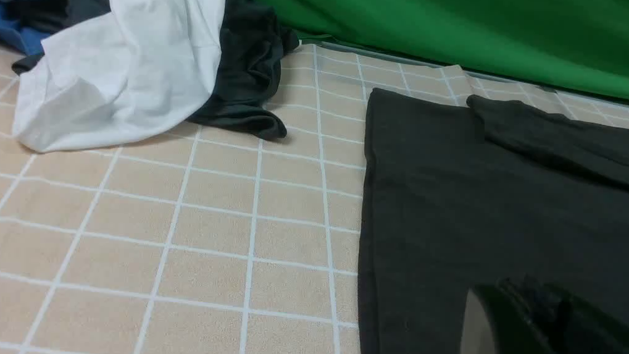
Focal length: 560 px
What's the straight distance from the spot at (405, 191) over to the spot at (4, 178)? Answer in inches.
10.5 inches
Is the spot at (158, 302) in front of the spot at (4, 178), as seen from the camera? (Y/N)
Y
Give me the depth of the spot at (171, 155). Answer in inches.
15.5 inches
